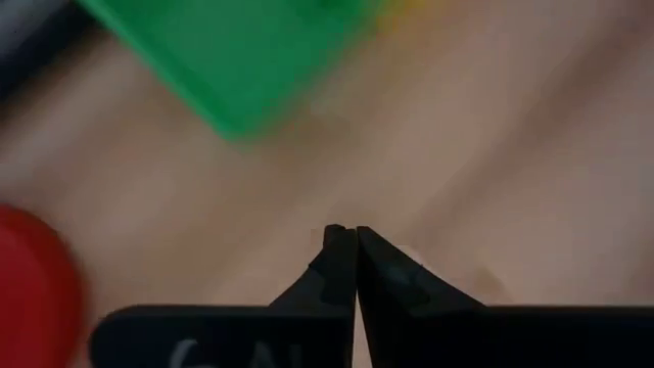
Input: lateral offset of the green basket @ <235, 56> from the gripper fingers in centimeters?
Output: Measured left/right from the fingertips, the green basket @ <235, 56> sits 7.3cm left.
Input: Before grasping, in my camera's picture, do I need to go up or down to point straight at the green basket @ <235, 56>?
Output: For pointing at the green basket @ <235, 56>, the required shift in the wrist image is up.
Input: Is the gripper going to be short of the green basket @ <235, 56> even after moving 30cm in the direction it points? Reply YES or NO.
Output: NO
